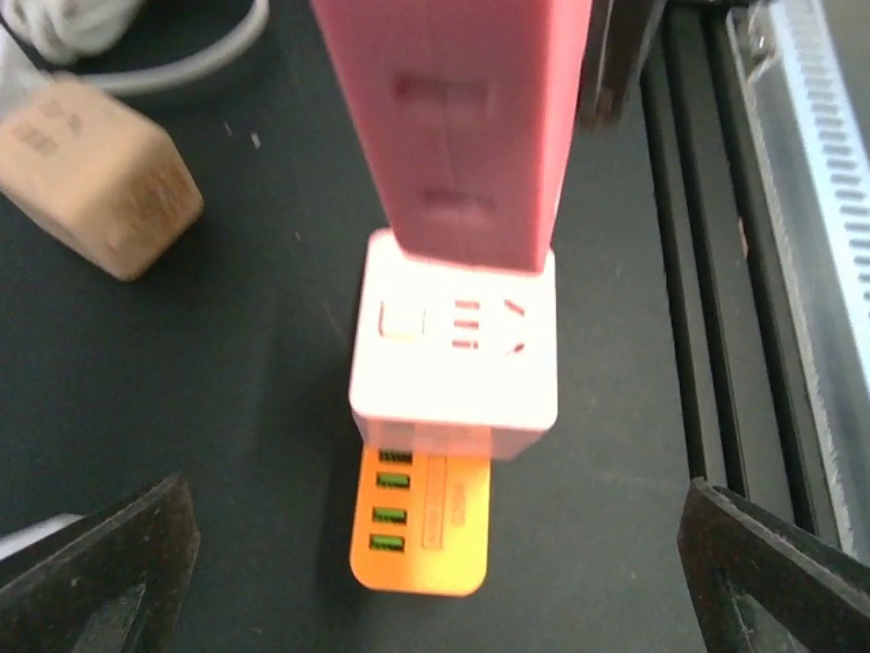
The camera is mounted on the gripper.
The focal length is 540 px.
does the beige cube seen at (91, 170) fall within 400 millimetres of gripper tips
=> Yes
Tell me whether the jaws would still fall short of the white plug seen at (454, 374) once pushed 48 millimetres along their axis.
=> Yes
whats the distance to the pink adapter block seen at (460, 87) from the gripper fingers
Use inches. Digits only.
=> 3.0
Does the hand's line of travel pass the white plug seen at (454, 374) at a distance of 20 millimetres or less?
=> Yes
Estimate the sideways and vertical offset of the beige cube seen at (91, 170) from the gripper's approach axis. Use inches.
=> left by 5.5, up by 1.5
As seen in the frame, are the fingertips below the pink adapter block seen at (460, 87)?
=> Yes
